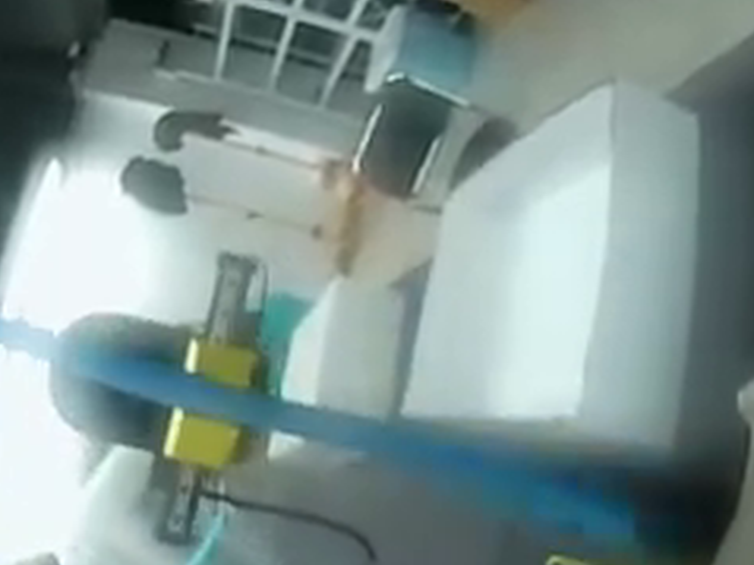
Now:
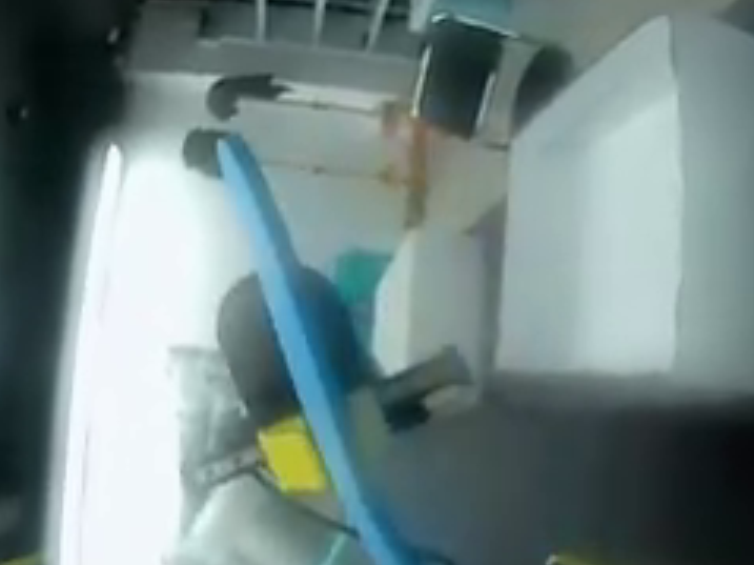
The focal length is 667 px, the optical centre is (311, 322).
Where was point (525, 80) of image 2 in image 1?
[468, 147]
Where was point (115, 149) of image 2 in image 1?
[55, 164]
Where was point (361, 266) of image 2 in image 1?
[283, 309]
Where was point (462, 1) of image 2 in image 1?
[420, 65]
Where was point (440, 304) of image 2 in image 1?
[353, 353]
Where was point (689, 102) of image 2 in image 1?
[622, 167]
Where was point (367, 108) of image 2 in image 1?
[310, 161]
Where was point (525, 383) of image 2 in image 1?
[429, 428]
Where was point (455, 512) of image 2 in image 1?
[347, 556]
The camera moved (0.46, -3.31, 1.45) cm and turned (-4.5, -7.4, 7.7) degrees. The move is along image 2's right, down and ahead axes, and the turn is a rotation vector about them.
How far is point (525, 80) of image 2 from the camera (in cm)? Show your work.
In image 1: (468, 147)
Lens distortion: too large to triangulate
Estimated depth ~ 154.3 cm
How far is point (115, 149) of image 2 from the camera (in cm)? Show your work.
In image 1: (55, 164)
Lens distortion: too large to triangulate
Estimated depth ~ 477.0 cm
